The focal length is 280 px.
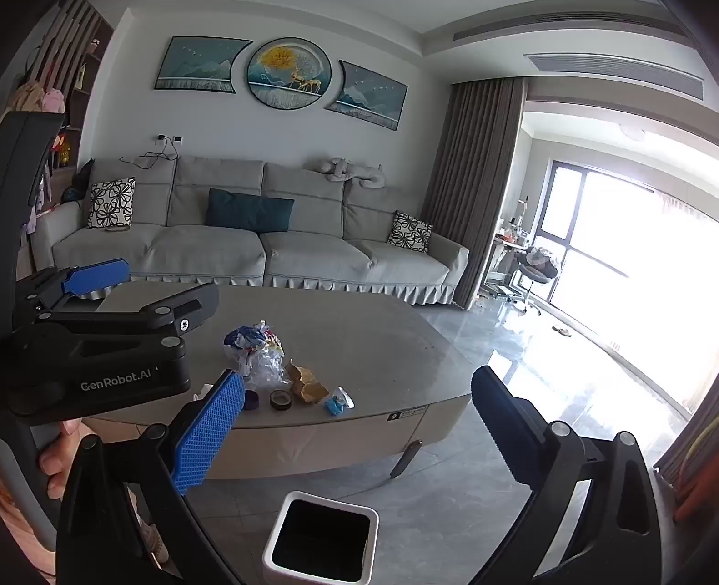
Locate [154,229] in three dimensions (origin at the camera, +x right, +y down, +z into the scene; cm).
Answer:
(-132.9, -41.4, 142.2)

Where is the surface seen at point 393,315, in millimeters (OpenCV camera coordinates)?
(128, 87, 1061)

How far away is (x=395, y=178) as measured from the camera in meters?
2.649

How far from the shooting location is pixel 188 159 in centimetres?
164.7

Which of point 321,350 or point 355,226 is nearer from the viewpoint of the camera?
point 321,350

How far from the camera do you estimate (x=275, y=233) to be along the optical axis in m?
1.904

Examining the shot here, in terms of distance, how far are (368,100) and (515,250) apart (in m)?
2.567

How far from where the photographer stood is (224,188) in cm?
180.0

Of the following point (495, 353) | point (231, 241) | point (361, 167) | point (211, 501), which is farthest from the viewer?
point (361, 167)

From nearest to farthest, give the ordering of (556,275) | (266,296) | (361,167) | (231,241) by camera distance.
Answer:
(266,296) → (231,241) → (361,167) → (556,275)

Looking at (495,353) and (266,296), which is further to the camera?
(495,353)

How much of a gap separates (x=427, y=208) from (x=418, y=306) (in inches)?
46.43

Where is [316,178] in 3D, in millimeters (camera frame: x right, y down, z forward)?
(-353, -944, 2170)

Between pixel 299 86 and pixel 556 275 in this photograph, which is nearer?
pixel 299 86

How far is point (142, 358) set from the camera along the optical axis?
0.202ft

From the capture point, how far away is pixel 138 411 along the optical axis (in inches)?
14.55

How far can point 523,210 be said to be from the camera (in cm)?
343.2

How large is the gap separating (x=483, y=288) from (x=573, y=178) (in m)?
2.268

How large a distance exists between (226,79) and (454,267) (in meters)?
2.513

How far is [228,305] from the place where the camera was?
83.1cm

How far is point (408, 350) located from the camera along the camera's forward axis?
2.781 ft

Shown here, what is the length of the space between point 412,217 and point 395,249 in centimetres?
47.7

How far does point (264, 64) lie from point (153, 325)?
260.4cm
